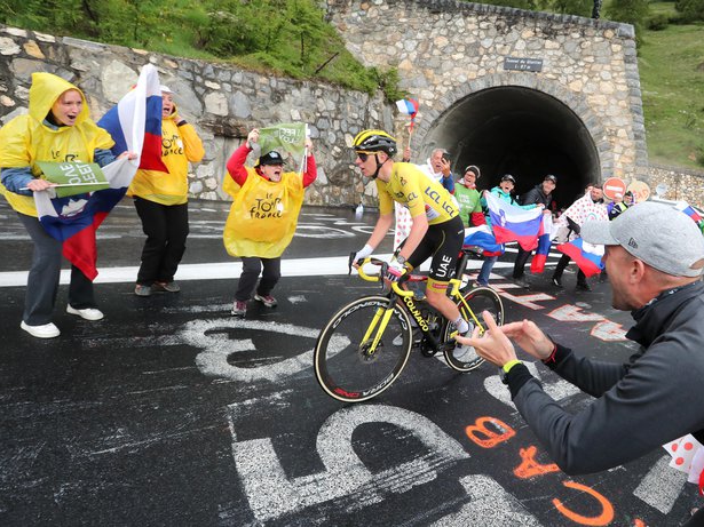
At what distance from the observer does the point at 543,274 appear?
989 cm

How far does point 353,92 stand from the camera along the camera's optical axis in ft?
56.7

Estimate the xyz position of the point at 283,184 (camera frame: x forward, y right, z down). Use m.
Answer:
(5.04, -0.75, -0.86)

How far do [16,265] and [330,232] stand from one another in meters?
6.49

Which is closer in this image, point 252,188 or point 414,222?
point 414,222

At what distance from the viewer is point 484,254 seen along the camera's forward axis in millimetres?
7280

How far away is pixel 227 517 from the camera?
89.1 inches

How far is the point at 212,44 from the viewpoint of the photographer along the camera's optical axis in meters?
14.6

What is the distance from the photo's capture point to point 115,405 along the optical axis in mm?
3096

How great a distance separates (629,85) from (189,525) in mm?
20604

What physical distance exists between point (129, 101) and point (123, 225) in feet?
15.1

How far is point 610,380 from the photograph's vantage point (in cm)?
203

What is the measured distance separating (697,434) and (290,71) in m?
15.8

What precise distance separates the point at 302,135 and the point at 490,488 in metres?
4.04

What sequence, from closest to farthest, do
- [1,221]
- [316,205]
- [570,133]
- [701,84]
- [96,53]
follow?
[1,221]
[96,53]
[316,205]
[570,133]
[701,84]

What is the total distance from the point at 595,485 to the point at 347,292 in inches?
155

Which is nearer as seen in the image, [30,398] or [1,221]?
[30,398]

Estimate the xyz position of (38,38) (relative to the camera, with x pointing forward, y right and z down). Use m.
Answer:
(10.73, -7.21, -5.19)

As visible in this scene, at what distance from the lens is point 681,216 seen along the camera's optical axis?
161 centimetres

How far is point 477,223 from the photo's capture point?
27.6 ft

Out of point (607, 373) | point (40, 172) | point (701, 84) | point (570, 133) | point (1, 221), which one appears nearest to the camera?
point (607, 373)

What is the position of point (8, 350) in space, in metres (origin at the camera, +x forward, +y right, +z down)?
(3.62, -2.66, 0.67)

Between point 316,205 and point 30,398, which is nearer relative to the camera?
point 30,398
